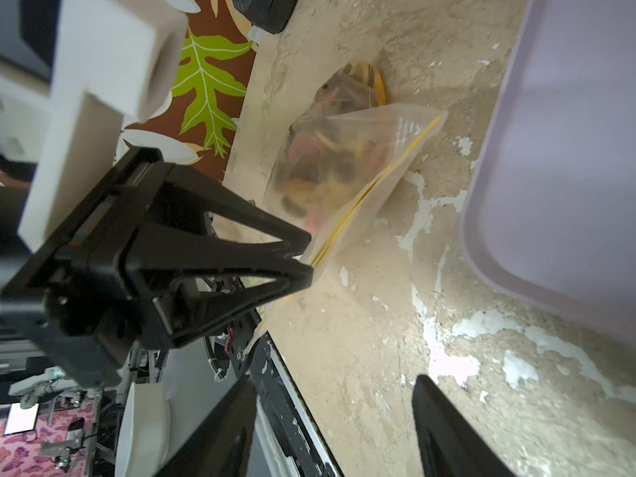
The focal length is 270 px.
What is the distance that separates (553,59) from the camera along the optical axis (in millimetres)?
134

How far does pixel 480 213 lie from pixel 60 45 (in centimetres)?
18.6

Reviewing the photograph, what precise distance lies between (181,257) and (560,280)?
0.563ft

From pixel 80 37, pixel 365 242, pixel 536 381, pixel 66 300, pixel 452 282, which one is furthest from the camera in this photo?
pixel 365 242

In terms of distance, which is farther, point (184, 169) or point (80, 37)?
point (184, 169)

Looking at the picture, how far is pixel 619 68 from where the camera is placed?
113 millimetres

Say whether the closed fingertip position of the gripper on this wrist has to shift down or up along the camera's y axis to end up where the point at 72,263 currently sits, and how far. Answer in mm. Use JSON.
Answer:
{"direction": "up", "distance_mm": 42}

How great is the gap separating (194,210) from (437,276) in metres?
0.152

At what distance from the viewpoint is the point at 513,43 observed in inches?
6.07

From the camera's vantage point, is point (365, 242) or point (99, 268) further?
point (365, 242)

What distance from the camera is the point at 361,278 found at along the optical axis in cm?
22.9

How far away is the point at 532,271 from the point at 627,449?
0.234 ft

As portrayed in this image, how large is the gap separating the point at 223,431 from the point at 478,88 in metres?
0.212

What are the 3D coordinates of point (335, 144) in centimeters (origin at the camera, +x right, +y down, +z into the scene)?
(1.5, -7.3, 22.4)

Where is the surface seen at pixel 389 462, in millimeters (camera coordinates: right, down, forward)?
(51, 146, 185)

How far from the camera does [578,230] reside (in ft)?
0.387

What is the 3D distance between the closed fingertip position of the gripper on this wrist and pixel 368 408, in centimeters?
13.6

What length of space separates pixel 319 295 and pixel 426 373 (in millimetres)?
126

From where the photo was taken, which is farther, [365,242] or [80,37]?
[365,242]

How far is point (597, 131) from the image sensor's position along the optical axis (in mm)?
117

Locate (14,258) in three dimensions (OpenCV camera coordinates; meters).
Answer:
(-0.117, 0.007, 0.110)

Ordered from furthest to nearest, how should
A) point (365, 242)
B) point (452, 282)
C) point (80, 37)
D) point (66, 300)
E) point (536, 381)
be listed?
point (365, 242)
point (452, 282)
point (536, 381)
point (66, 300)
point (80, 37)

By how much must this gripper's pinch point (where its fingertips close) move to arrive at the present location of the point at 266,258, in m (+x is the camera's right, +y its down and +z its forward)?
(-0.030, -0.041, 0.037)

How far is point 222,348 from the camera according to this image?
1.391 ft

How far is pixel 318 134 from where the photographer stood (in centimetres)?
23.0

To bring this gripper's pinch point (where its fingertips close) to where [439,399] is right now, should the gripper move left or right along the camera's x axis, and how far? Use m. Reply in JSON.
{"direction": "right", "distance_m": 0.031}

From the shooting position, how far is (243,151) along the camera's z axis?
52.2 cm
